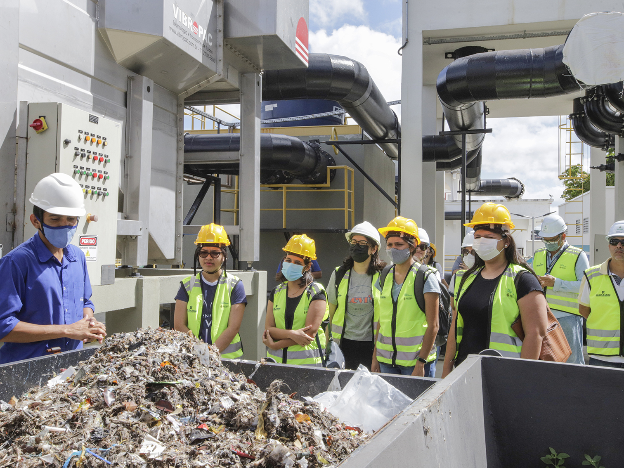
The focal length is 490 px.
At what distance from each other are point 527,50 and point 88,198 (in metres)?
6.19

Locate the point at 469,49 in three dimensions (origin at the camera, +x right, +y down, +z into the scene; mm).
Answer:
(2842, -3343, 8917)

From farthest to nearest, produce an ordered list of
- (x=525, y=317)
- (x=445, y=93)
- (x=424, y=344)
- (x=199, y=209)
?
(x=199, y=209) > (x=445, y=93) > (x=424, y=344) > (x=525, y=317)

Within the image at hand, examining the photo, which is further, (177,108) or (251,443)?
(177,108)

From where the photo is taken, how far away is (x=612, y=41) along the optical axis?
239 inches

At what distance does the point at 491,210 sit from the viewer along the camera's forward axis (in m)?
3.10

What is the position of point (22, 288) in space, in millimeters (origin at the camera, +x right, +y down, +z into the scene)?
(-1478, 279, 2506)

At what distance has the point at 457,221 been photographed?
22745 mm

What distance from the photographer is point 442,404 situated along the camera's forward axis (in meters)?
1.55

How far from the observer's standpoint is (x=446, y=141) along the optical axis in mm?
10972

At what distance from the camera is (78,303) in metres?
2.81

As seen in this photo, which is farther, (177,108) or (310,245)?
(177,108)

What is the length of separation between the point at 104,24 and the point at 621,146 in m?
9.23

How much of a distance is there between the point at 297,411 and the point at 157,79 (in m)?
4.72

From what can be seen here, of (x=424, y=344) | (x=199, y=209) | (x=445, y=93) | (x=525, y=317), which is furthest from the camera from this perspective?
(x=199, y=209)

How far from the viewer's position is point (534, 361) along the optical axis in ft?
6.68

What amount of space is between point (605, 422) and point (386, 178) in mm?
12575

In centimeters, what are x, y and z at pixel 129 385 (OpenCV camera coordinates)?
(-64, 53, 171)

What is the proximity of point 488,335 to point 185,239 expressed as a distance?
35.4 feet

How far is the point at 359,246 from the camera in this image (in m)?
3.98

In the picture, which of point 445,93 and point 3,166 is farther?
point 445,93

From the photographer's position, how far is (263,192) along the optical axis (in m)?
11.6

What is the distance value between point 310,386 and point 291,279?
1.48 metres
